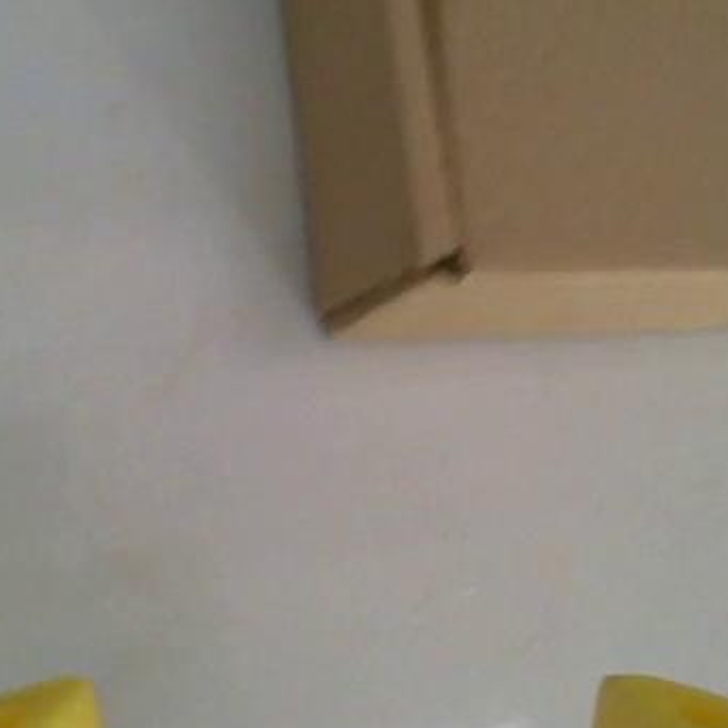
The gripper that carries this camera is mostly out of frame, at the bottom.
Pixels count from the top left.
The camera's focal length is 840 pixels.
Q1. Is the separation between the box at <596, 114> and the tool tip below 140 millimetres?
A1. Yes.

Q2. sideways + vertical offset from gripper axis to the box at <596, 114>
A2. Right by 44 millimetres, up by 54 millimetres.

